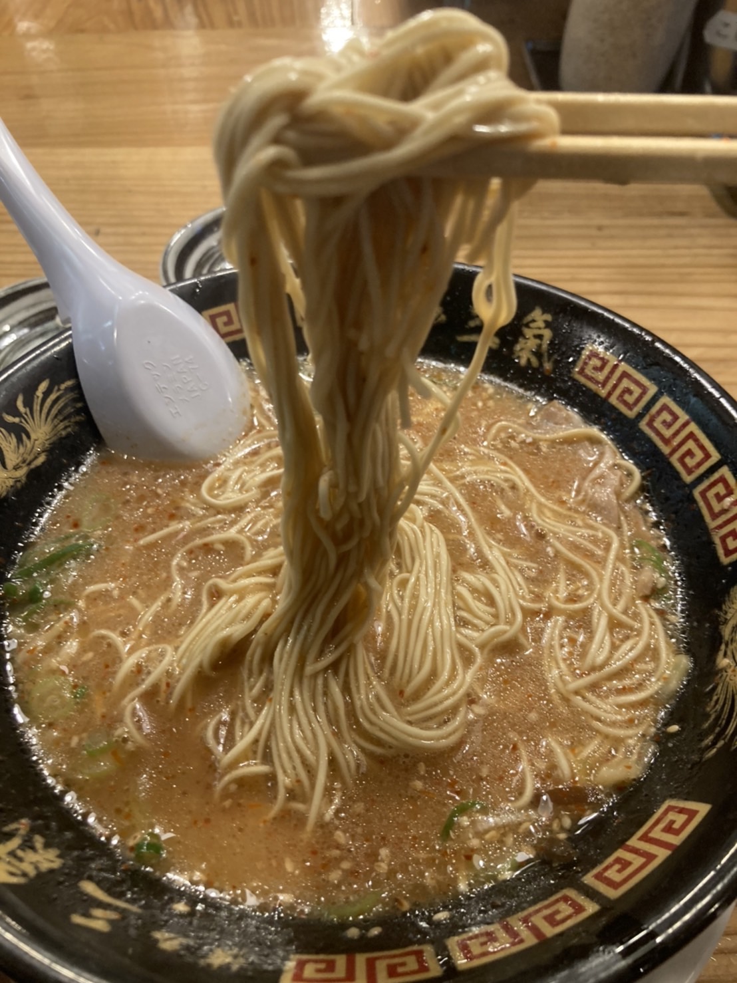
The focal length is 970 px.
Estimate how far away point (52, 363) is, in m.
0.264
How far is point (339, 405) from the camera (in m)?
0.184
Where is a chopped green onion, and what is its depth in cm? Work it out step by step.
Pixel: (54, 559)
Edge pixels: (12, 577), (94, 543)
Size in the image = √((94 − 12)² + (577 − 543)²) = 89 px
Real size ≈ 2.3 cm
Distance from the camera = focal length × real size / size in the image = 970 × 2.3 / 89 = 25.1 cm
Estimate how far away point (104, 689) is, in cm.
23.1
